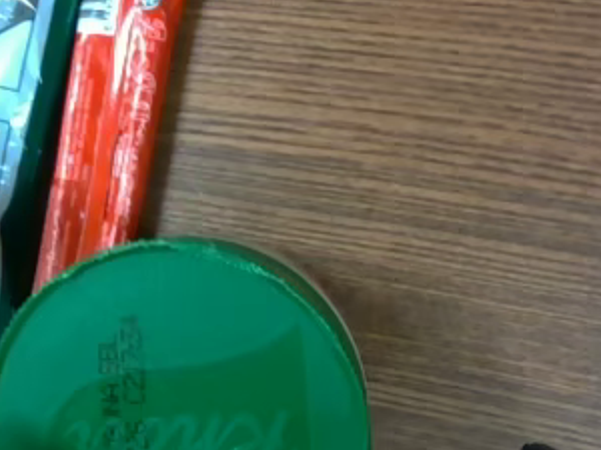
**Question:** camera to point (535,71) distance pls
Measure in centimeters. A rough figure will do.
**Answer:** around 19 centimeters

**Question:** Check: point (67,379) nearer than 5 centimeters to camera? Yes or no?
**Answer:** no

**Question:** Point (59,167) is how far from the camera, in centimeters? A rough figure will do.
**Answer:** around 18 centimeters

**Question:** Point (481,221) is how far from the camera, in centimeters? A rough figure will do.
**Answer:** around 19 centimeters

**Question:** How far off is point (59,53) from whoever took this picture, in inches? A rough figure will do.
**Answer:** around 7 inches

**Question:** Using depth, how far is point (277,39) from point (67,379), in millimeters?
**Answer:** around 121 millimeters

